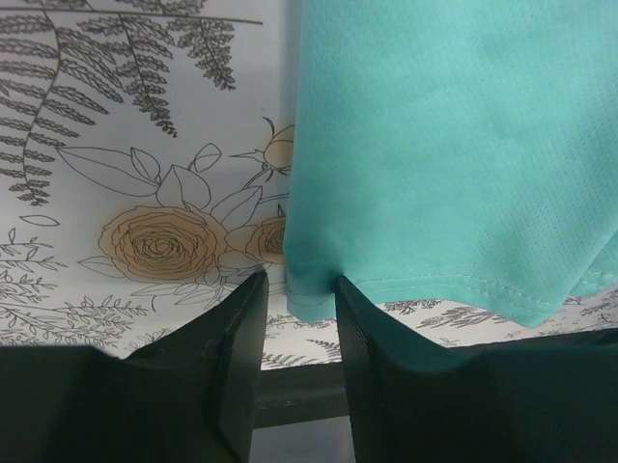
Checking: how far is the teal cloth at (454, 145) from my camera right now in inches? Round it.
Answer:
4 inches.
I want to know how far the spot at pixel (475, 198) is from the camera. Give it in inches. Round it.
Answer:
5 inches.
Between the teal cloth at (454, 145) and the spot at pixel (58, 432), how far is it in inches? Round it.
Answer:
4 inches.
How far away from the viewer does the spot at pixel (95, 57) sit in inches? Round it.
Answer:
3 inches.
